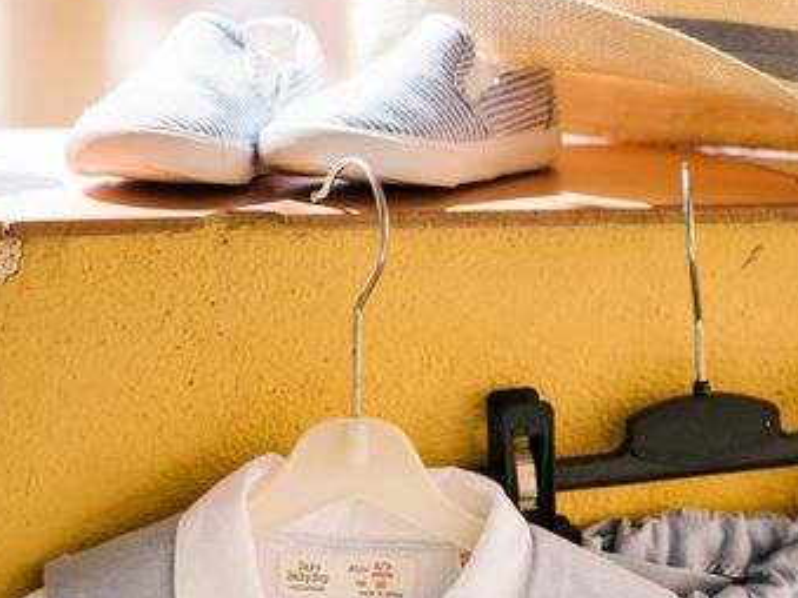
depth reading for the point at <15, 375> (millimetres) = 826
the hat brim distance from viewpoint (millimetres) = 900
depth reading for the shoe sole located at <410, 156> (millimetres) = 853
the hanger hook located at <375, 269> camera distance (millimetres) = 814
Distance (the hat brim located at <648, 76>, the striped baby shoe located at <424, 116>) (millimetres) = 98
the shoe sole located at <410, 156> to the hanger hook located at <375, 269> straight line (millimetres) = 57
